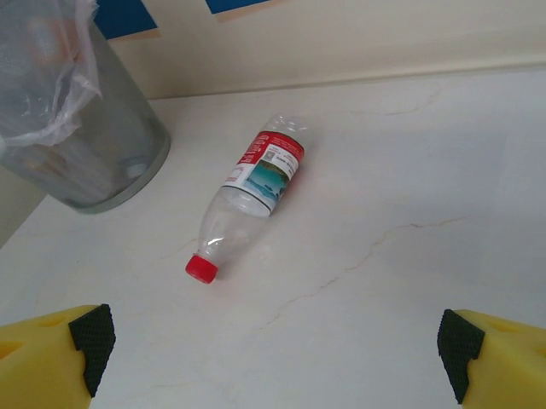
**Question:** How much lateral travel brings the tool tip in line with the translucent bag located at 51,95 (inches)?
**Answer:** left: 10.3 in

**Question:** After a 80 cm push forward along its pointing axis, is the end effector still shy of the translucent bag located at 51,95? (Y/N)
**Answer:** N

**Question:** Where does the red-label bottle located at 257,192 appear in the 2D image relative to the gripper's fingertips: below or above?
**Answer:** above

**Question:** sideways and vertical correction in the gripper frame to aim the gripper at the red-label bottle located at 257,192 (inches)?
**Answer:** left: 0.8 in and down: 3.2 in

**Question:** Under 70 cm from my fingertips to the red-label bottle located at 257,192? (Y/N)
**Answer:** Y

